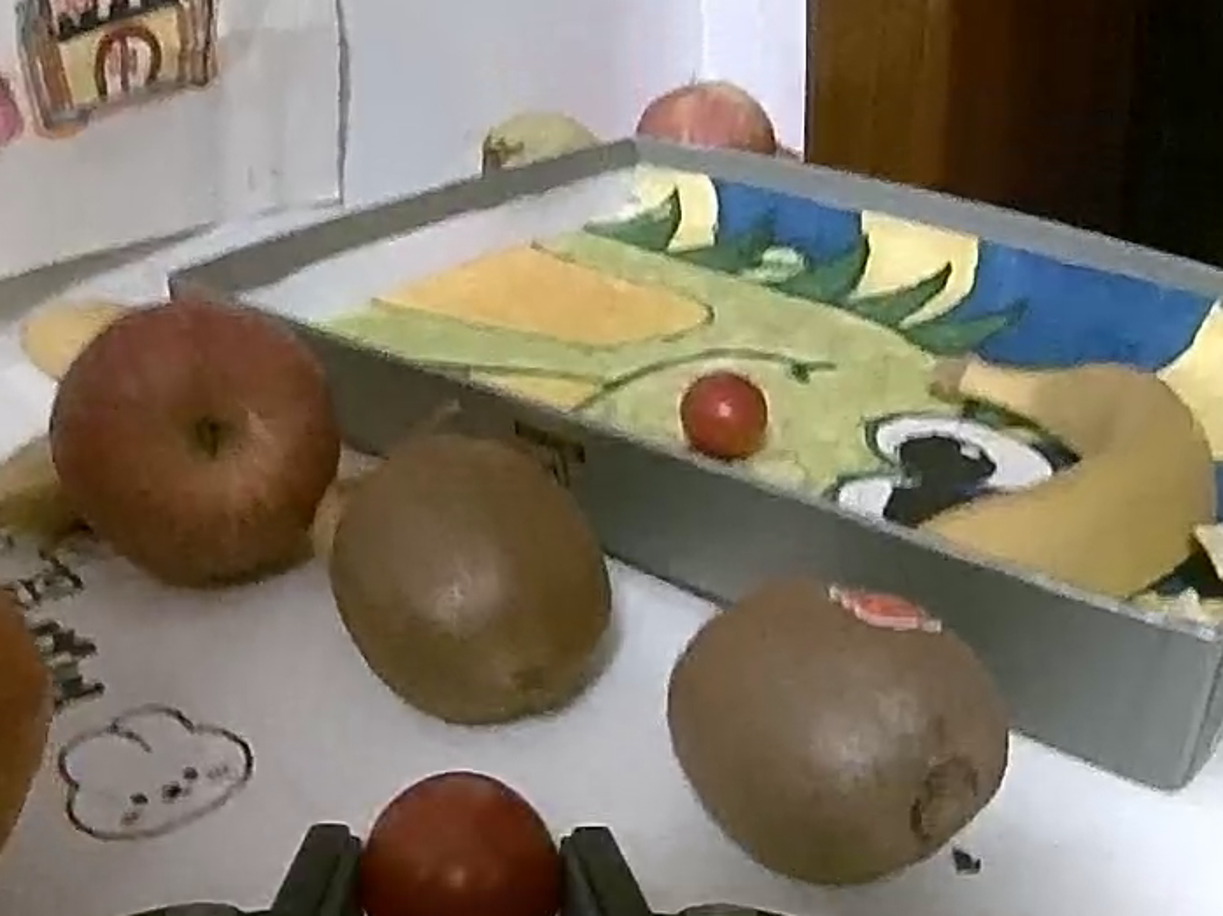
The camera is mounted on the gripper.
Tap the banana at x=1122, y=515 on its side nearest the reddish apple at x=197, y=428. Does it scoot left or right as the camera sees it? right
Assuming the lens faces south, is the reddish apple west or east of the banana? east
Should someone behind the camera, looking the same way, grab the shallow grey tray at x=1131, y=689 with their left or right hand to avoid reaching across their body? right
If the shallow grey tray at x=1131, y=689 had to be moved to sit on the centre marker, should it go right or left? left
